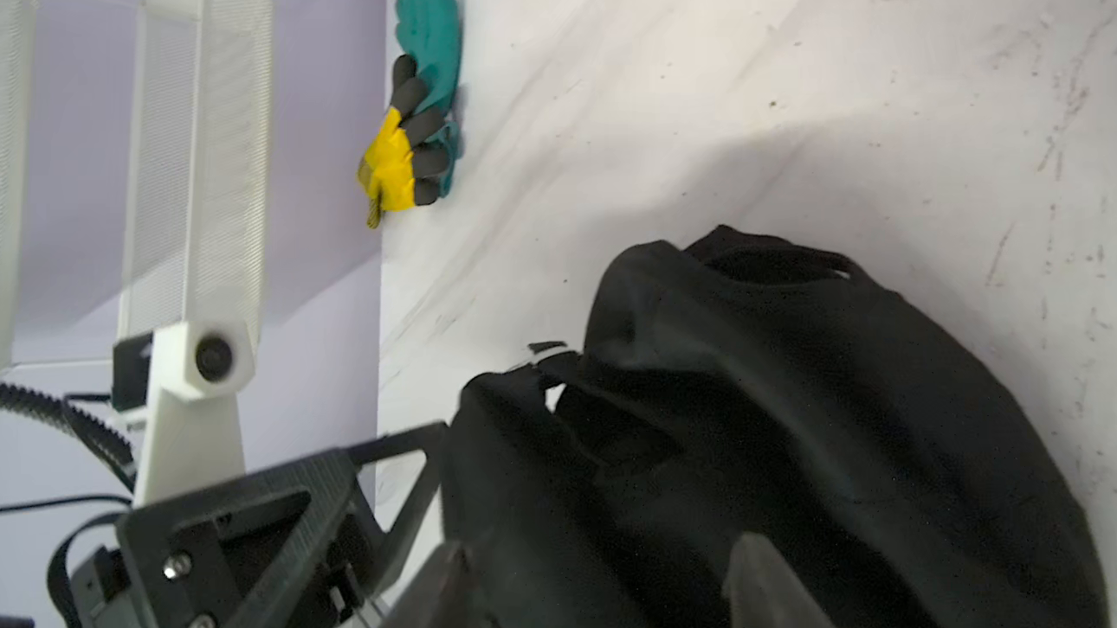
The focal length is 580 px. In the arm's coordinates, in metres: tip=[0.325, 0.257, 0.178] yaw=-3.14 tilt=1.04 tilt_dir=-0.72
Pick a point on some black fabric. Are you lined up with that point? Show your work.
Black fabric: pixel (808, 451)
Where the gripper would land if lowered vertically: (921, 474)
Offset right in the image ≈ -0.022 m
Offset up in the image ≈ 0.005 m
Image right, in the arm's axes = (cos(yaw), sin(yaw)) = (cos(-3.14), sin(-3.14)) = (-1.000, -0.002)
Image up, in the arm's axes = (-sin(yaw), cos(yaw)) = (0.002, -1.000)
Move = offset right · image right + offset up · image up = -0.022 · (-1.000, -0.002) + 0.005 · (0.002, -1.000) = (0.022, -0.005) m
Target = tip + move = (0.325, 0.257) + (0.022, -0.005) = (0.347, 0.252) m
Length of the move = √(0.022² + (-0.005)²) = 0.023 m
Lined up (within 0.02 m)? 0.023 ≥ 0.02, so no
